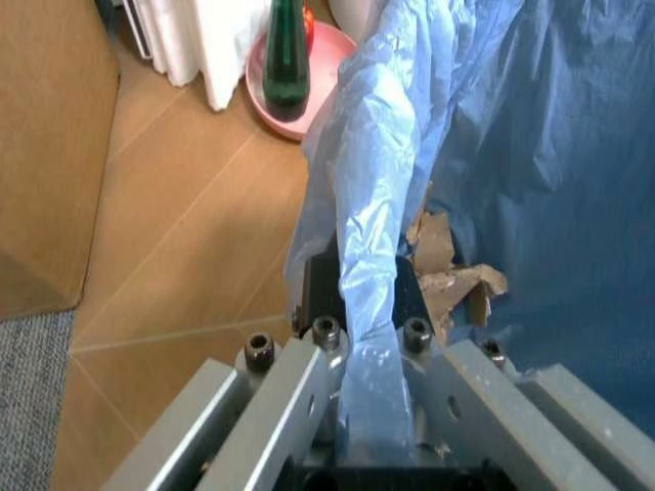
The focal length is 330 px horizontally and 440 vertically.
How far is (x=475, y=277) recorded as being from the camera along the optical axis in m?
0.247

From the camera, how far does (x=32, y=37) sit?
36.6 centimetres

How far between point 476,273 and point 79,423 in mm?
453

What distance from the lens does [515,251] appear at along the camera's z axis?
23.8cm

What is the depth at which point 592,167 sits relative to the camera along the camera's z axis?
192 mm

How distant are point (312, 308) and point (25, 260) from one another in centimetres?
39.3

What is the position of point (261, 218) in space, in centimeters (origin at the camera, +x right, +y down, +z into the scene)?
(-9.8, -3.3, 51.1)

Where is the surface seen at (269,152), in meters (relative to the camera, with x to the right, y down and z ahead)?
(-0.093, -0.118, 0.556)

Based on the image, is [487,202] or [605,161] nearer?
[605,161]

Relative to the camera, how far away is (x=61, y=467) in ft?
1.230

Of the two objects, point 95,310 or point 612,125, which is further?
point 95,310

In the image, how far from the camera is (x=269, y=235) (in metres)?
0.502

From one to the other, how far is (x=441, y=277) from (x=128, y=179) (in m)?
0.483

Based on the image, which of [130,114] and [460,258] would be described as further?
[130,114]

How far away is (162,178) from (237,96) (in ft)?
0.565

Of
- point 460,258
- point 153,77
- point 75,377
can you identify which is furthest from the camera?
point 153,77

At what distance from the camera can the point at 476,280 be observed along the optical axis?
0.812 ft

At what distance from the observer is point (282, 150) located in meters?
0.560

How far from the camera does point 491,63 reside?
0.653 ft

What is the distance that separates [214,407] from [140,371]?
1.349ft

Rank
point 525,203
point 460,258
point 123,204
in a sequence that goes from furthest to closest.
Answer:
point 123,204, point 460,258, point 525,203

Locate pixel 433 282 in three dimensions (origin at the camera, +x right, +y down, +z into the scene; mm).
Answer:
(78, 19, 242)

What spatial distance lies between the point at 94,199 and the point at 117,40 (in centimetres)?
27.2
